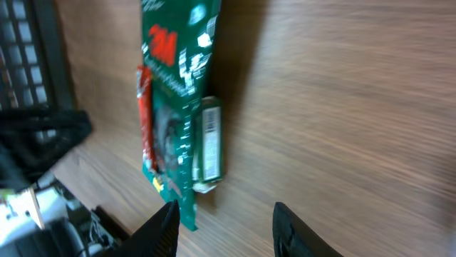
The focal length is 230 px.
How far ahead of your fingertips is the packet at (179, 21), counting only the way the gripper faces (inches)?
5.9 inches from the fingertips.
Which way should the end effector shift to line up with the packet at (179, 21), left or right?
It's left for the packet at (179, 21).
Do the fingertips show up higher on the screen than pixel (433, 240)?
Yes.
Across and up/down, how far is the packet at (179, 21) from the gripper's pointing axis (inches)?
Move the gripper 1.6 inches left and 2.9 inches up.
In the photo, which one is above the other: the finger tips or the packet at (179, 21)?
In the photo, the packet at (179, 21) is above the finger tips.
